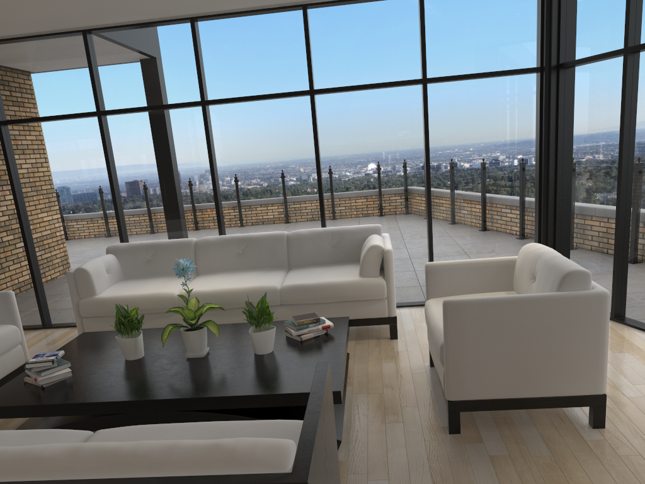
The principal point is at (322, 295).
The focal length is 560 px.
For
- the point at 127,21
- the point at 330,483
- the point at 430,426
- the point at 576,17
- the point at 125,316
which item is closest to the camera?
the point at 330,483

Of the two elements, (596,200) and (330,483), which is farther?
(596,200)

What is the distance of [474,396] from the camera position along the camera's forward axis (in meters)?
2.93

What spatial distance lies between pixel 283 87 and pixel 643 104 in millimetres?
2859

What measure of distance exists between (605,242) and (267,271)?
281 centimetres

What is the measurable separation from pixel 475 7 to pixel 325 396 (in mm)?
4105

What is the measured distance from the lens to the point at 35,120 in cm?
516

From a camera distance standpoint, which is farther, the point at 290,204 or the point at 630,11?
the point at 290,204

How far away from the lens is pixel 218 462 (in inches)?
57.6

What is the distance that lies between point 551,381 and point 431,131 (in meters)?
2.84

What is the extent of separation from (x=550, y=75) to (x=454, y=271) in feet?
7.13

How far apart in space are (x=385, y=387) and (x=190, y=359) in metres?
1.26

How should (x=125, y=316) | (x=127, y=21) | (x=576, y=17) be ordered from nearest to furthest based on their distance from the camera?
(x=125, y=316) < (x=576, y=17) < (x=127, y=21)

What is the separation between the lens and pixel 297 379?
3012 mm

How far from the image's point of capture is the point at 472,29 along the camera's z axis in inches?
186

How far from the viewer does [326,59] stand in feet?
16.0

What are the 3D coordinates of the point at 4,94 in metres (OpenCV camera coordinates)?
(-2.96, -1.86, 5.18)

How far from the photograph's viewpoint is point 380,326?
15.9 feet

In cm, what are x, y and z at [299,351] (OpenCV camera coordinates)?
(-14, 35, 343)

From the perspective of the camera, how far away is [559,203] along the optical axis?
4908mm

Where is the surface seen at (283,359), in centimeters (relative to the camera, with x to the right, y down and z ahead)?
(-24, 38, 332)

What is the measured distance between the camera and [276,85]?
4.96m

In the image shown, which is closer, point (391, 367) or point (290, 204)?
point (391, 367)
